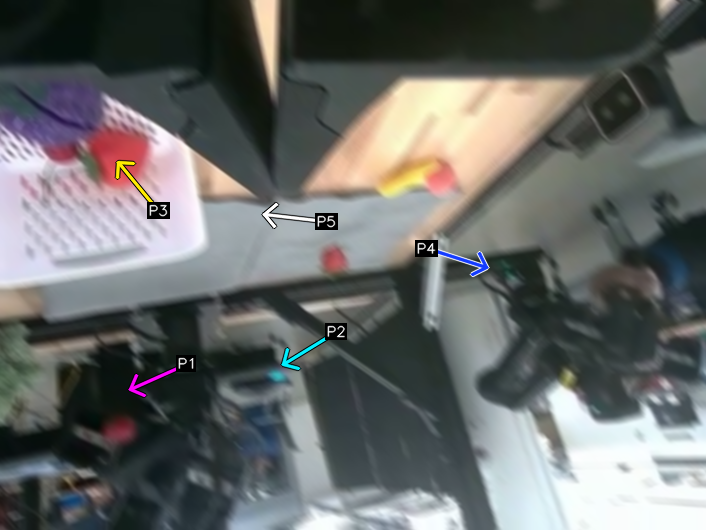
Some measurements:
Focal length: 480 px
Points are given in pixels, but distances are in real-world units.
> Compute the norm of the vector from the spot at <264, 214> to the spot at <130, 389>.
They're about 26.7 inches apart.
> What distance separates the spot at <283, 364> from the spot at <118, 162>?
Close to 31.2 inches.
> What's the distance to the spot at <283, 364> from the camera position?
Depth: 41.2 inches.
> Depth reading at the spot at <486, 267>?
33.6 inches or so.
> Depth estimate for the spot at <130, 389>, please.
37.7 inches.
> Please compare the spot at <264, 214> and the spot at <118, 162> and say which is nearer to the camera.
the spot at <118, 162>
